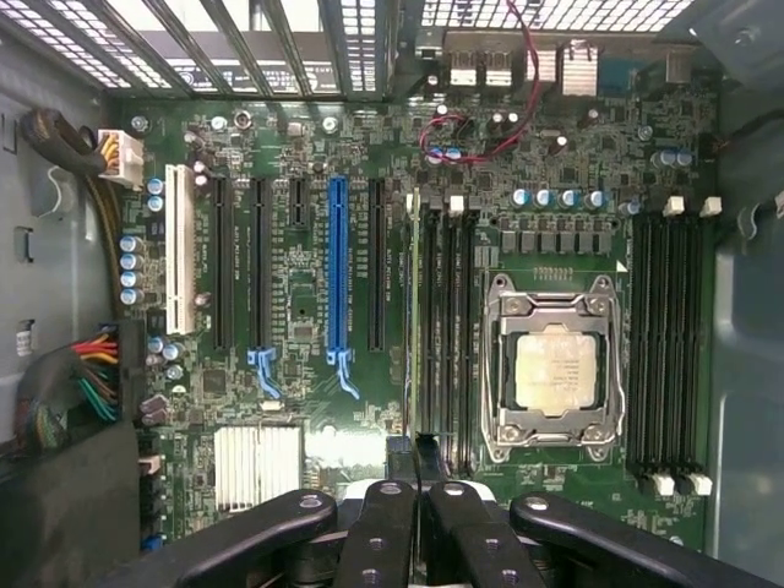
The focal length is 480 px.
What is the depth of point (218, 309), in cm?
25.0
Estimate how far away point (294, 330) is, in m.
0.259
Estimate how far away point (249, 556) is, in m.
0.084
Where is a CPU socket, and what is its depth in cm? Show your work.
Position in the image: (551, 388)
Edges: (550, 293), (554, 446)
Size in pixels = √((554 − 550)² + (446 − 293)²) = 153 px
Physical size ≈ 8.3 cm
Depth = focal length × physical size / size in pixels = 480 × 8.3 / 153 = 26.0 cm
